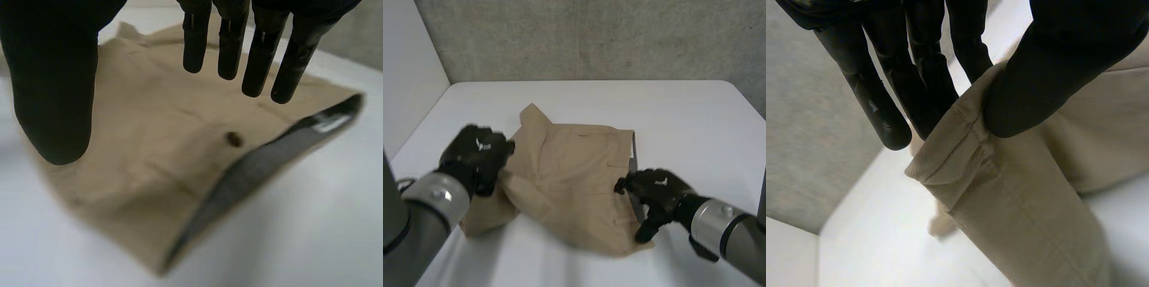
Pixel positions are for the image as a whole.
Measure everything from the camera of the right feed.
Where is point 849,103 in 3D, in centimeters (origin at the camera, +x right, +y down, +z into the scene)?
(-32.2, -12.5, 68.9)

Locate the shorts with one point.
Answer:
(1023, 203)

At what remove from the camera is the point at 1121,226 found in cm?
20.7

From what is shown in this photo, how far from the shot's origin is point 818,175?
27.37 inches

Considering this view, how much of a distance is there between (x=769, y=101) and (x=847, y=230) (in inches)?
15.27

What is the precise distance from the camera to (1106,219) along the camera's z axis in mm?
217

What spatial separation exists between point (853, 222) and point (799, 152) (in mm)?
256

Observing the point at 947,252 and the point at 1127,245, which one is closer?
the point at 1127,245

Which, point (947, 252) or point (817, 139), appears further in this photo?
point (817, 139)

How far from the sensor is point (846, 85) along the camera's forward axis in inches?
26.57

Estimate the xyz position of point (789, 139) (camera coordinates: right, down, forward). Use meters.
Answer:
(-0.463, -0.016, 0.638)

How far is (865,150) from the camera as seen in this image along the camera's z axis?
744 mm

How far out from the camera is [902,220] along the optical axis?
46.1 centimetres

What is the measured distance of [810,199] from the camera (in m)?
0.698

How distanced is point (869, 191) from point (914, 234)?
0.956 ft

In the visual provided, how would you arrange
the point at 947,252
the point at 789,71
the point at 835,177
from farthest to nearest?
the point at 835,177
the point at 789,71
the point at 947,252

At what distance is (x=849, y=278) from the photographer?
472 mm

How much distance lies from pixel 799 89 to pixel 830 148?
178mm
